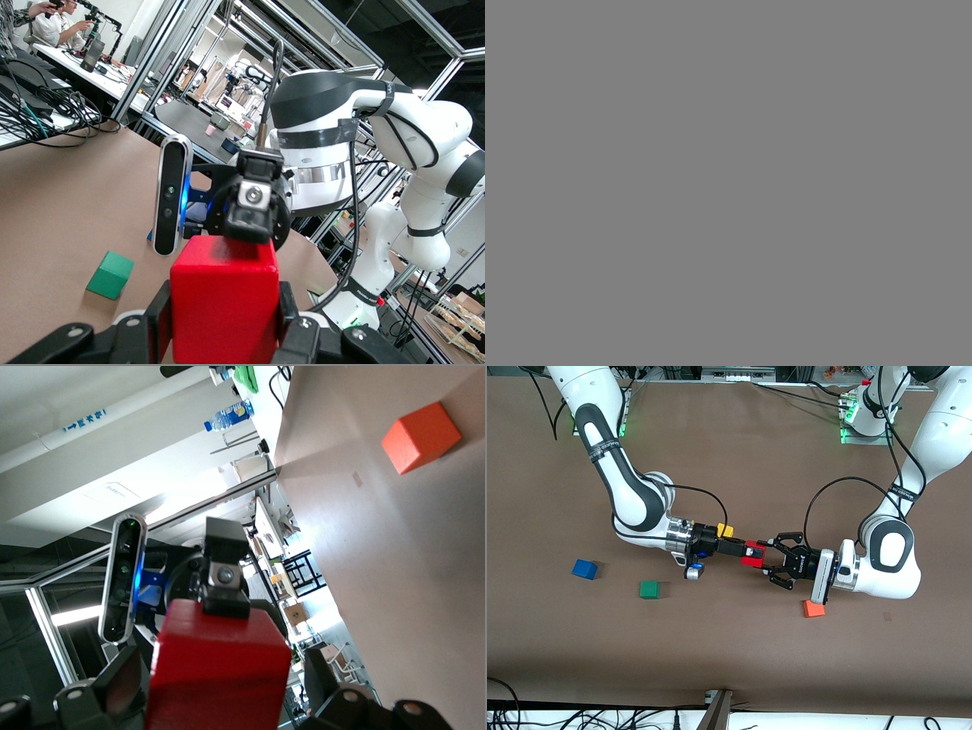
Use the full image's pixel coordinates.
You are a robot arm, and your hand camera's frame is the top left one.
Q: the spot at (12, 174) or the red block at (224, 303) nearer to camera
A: the red block at (224, 303)
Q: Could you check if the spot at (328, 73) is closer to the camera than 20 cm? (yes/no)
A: no
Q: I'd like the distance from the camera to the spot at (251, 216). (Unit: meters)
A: 0.14 m
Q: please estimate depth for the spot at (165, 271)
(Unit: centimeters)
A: 65 cm
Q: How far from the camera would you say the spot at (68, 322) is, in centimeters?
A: 42 cm
